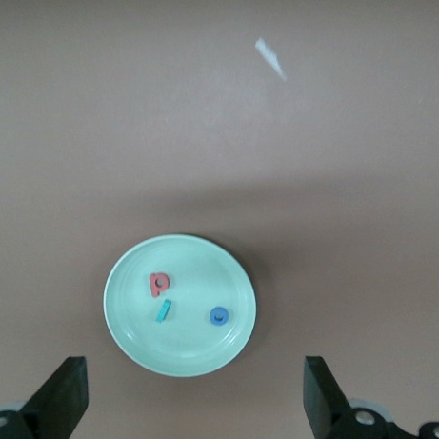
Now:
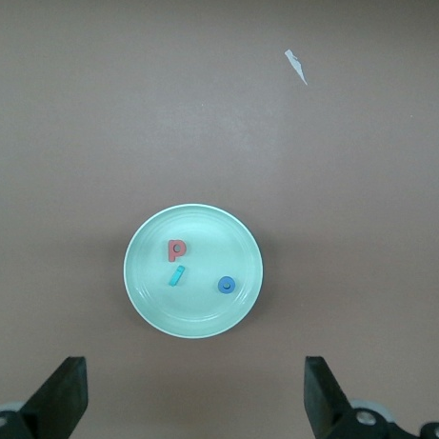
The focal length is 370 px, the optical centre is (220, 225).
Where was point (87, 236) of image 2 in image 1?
[64, 277]
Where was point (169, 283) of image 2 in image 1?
[155, 319]
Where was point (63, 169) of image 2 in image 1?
[28, 209]
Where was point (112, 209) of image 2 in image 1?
[86, 246]
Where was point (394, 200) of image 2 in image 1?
[406, 204]
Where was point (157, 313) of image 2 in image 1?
[147, 352]
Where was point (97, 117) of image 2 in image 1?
[54, 149]
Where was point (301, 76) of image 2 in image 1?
[278, 70]
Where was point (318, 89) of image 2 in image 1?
[301, 83]
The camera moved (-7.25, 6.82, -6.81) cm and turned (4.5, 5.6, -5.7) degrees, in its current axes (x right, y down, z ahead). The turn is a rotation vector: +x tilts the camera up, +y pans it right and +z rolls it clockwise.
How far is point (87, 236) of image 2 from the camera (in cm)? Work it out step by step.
In image 1: (64, 277)
Lens distortion: small
Without the rotation = (64, 277) rotated by (-4.5, -5.6, 5.7) degrees = (11, 292)
Parallax in x = 11 - 87 = -76 px
Pixels from centre = 11 - 220 = -209 px
Depth = (focal length · move right - pixels from centre · move ahead) / parallax = (370 · (-7.25) - (-209) · (-6.81)) / (-76) = (-2682.5 - 1423.29) / (-76) = -4105.79 / (-76) = 54.0 cm
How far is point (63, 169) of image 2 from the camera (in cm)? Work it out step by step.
In image 1: (28, 209)
Lens distortion: small
Without the rotation = (28, 209) rotated by (-4.5, -5.6, 5.7) degrees = (-19, 216)
Parallax in x = -19 - 63 = -82 px
Pixels from centre = -19 - 220 = -239 px
Depth = (focal length · move right - pixels from centre · move ahead) / parallax = (370 · (-7.25) - (-239) · (-6.81)) / (-82) = (-2682.5 - 1627.59) / (-82) = -4310.09 / (-82) = 52.6 cm
